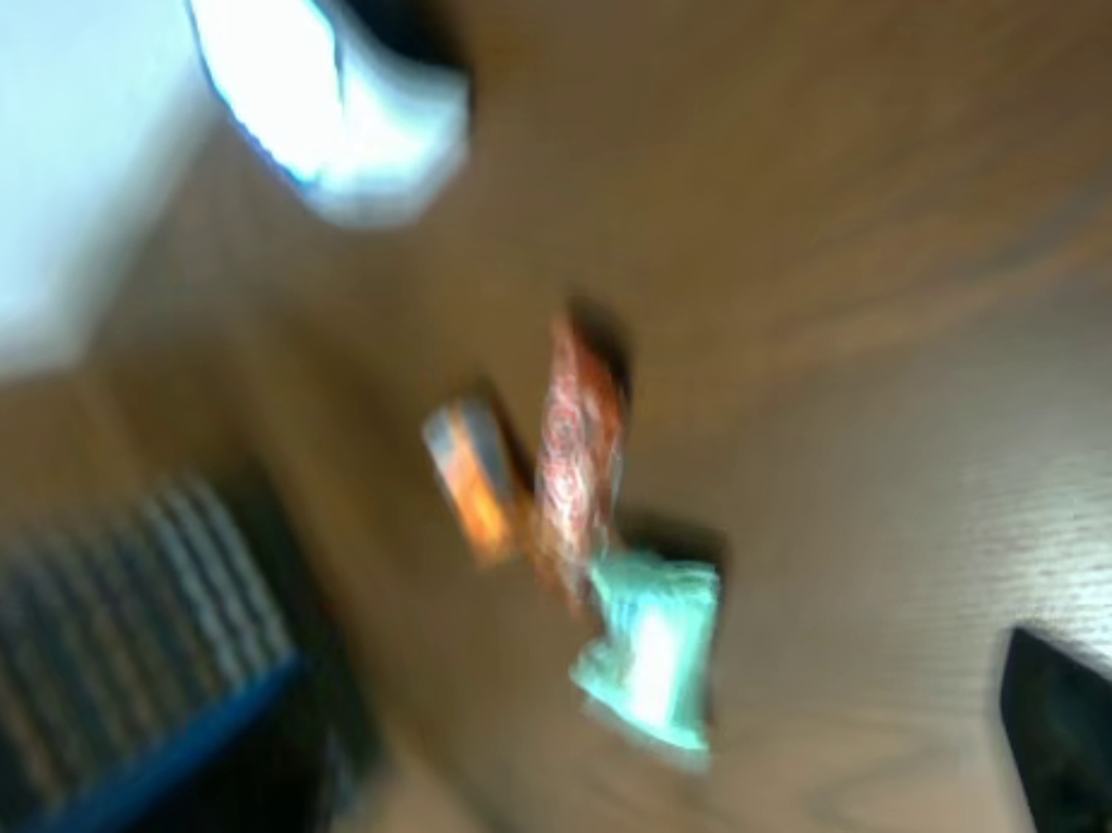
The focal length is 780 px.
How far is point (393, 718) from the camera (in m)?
0.715
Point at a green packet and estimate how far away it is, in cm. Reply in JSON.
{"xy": [641, 670], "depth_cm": 41.0}
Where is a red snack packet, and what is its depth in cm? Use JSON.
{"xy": [588, 400], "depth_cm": 39.8}
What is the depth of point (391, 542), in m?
0.609
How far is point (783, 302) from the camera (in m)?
0.331
